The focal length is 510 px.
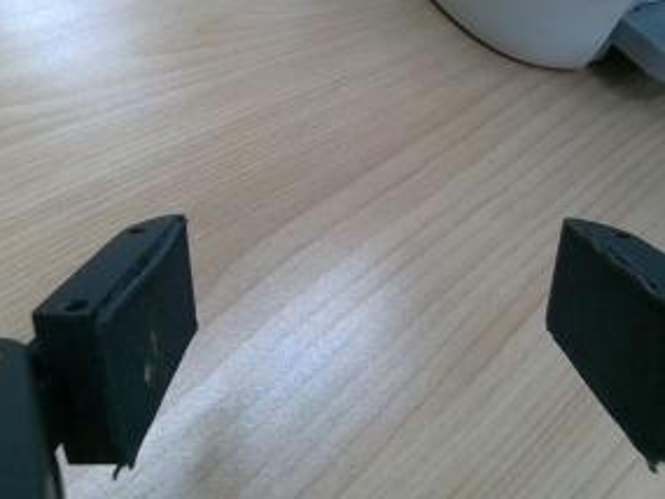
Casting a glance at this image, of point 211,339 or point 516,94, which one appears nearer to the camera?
point 211,339

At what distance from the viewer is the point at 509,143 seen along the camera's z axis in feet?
0.667

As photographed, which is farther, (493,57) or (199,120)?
(493,57)

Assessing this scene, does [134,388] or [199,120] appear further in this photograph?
[199,120]

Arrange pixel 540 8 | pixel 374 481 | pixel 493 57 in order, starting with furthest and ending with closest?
1. pixel 493 57
2. pixel 540 8
3. pixel 374 481

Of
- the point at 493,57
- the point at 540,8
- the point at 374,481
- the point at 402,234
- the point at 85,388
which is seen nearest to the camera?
the point at 85,388

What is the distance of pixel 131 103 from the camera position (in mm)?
194

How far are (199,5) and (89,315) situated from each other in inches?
8.06

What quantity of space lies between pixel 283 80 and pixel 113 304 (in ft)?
0.517

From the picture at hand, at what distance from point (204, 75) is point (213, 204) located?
0.216ft

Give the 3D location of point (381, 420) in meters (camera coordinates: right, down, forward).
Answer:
(0.013, 0.047, 0.138)

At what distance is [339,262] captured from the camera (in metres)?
0.164

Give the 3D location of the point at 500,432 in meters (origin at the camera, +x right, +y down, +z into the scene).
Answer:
(0.047, 0.051, 0.139)

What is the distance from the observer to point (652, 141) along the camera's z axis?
0.697 ft

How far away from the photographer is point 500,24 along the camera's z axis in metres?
0.224

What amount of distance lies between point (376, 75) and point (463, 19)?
0.189 feet

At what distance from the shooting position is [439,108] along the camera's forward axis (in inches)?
8.28

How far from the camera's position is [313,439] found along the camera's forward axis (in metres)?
0.133

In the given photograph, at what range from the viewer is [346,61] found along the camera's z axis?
8.70 inches

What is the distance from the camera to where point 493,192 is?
18.8cm

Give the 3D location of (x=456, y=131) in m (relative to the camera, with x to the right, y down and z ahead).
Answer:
(0.050, -0.047, 0.204)

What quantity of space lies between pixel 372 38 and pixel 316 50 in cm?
2.8

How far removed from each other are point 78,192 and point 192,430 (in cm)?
9.0
